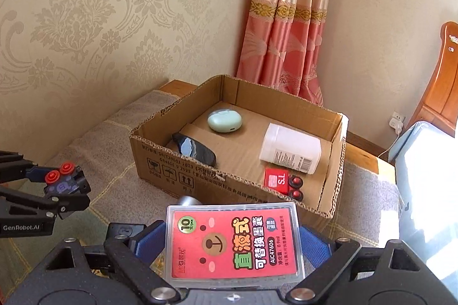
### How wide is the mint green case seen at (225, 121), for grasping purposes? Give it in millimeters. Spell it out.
fifty-seven millimetres

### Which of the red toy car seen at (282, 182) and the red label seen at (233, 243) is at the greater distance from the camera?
the red toy car

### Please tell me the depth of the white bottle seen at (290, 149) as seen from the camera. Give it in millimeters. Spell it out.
three hundred sixteen millimetres

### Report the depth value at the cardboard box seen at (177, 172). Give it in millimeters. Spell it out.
two hundred sixty-eight millimetres

